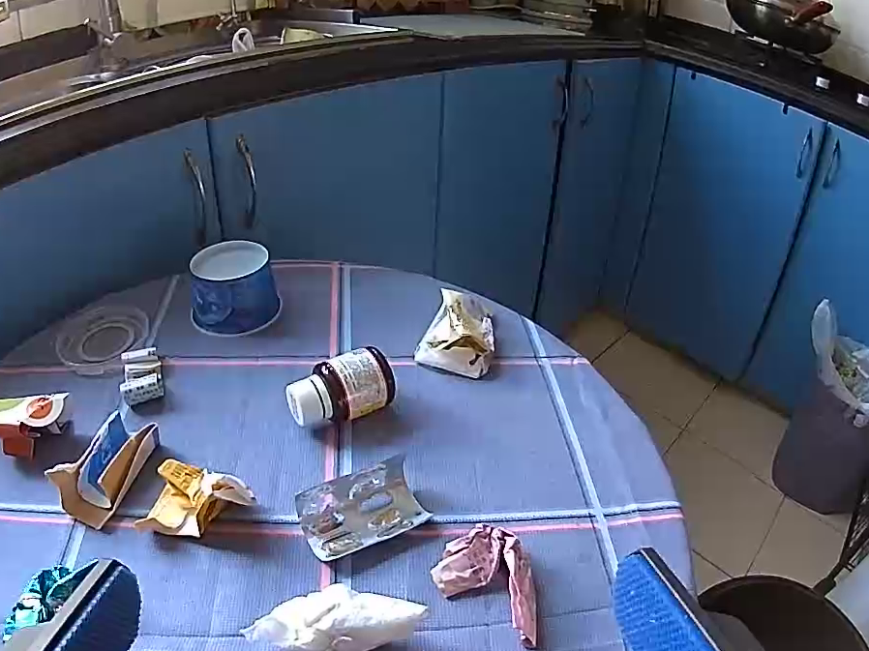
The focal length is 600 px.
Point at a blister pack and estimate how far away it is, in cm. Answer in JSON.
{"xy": [363, 510], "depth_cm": 36.0}
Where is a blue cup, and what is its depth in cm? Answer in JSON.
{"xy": [232, 287], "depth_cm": 47.8}
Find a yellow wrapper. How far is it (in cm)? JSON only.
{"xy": [194, 500], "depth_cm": 34.9}
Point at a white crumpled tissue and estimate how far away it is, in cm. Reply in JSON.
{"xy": [334, 621], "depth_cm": 26.8}
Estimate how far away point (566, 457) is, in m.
0.398
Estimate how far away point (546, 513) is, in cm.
36.3
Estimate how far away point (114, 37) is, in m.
0.748
